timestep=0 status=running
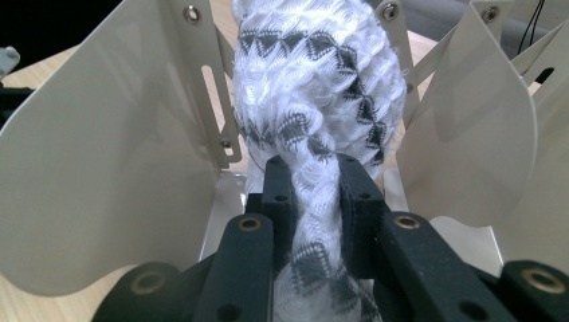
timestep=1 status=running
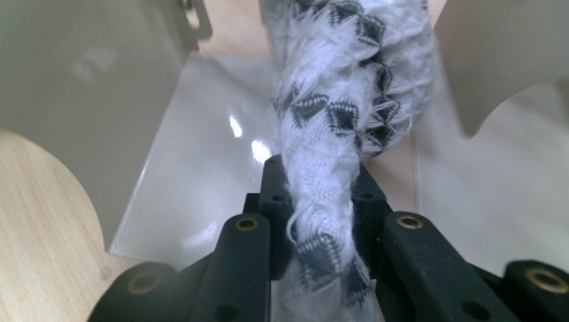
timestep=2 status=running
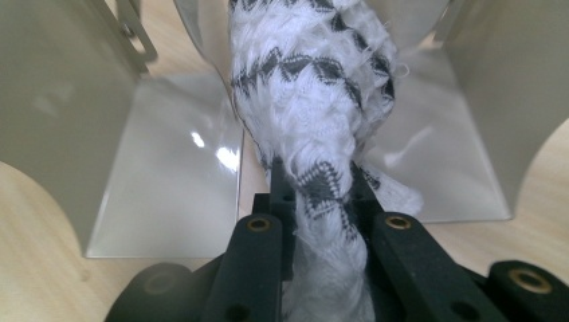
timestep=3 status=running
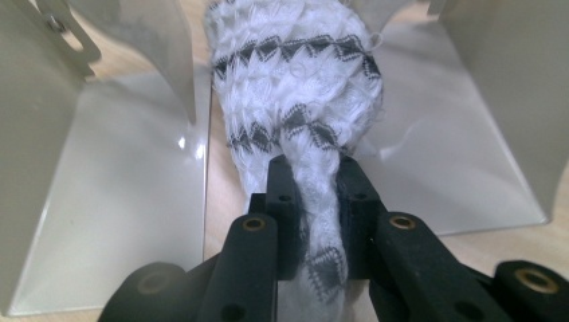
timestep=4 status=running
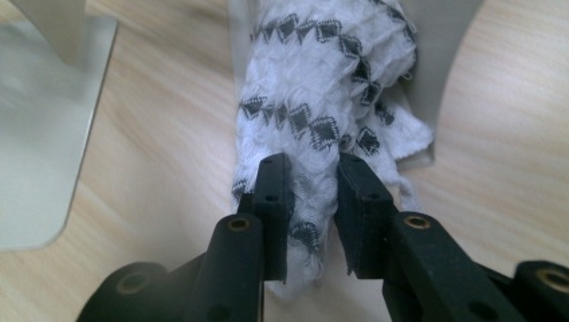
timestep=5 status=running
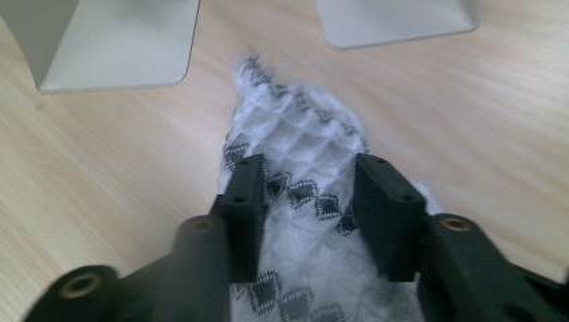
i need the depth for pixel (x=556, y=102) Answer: 143 mm
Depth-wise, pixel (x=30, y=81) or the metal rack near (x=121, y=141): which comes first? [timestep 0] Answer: the metal rack near (x=121, y=141)
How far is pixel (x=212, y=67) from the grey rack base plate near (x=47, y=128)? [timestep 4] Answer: 87 mm
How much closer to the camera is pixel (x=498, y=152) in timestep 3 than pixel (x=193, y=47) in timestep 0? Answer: 27 mm
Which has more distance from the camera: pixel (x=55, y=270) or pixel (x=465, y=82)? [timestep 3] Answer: pixel (x=465, y=82)
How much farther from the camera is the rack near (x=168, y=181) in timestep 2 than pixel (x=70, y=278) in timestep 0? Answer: 76 mm
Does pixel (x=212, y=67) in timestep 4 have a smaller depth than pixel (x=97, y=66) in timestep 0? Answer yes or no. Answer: no
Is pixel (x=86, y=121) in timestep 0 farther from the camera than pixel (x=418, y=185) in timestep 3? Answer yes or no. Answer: no
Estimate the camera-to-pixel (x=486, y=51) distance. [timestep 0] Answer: 138 mm
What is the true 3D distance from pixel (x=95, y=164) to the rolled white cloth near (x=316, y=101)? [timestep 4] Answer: 108 mm
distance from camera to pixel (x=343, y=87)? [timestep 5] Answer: 155 mm
